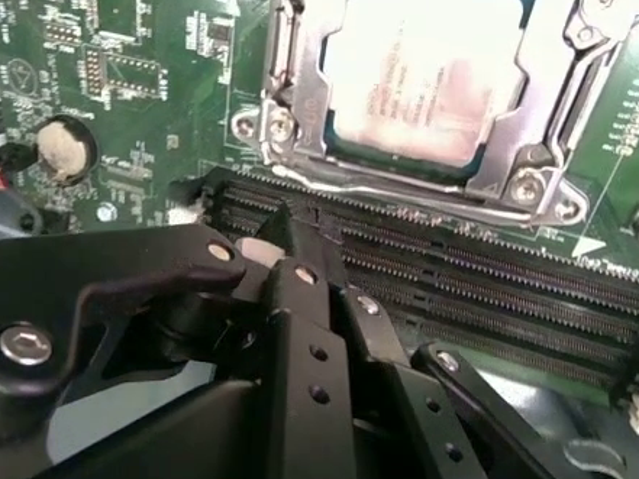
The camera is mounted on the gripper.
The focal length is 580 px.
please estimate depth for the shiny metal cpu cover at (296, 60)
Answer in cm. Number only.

15.7

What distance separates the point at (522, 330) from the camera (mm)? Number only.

183

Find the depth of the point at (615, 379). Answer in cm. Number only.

17.9

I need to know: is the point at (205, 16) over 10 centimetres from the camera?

yes

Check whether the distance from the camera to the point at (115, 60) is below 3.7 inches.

no

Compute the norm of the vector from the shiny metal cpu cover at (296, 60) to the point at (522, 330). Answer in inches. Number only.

4.2

